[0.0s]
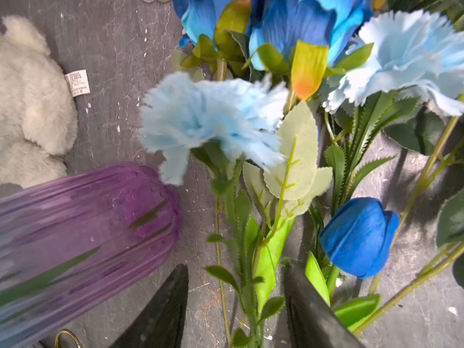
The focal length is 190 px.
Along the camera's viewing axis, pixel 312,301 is 70mm out.
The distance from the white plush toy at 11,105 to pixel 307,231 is 296mm.
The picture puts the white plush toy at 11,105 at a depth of 189mm.
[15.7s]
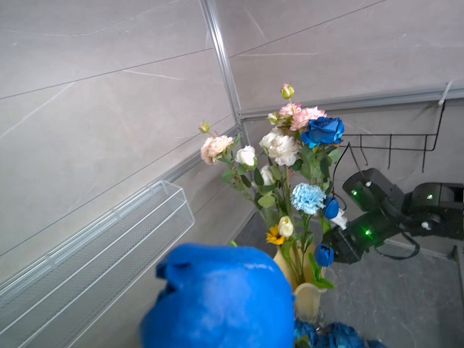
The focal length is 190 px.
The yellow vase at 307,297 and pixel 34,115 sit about 710mm from each other.
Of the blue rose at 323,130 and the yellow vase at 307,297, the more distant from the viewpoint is the yellow vase.
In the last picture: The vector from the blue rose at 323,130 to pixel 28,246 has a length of 666mm.
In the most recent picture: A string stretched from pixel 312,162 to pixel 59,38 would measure 616mm.
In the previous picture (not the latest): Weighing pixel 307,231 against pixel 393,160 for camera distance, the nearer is pixel 393,160.
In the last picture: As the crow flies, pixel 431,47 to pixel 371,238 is 439mm.
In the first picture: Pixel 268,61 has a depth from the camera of 102mm.
